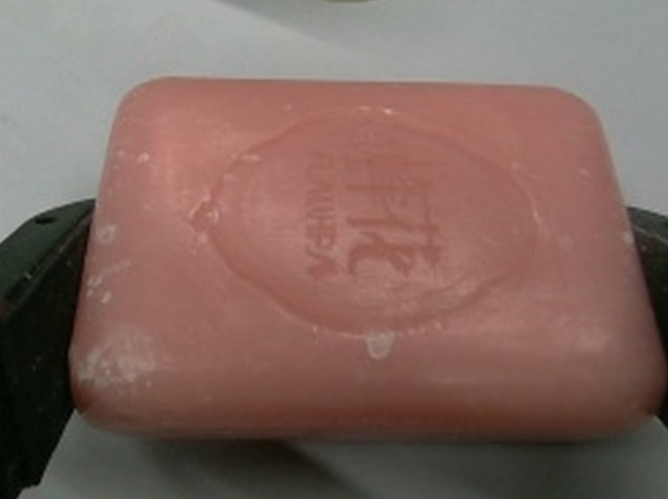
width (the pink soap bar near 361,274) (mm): 47
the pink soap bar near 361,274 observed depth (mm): 71
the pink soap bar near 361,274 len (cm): 7.0
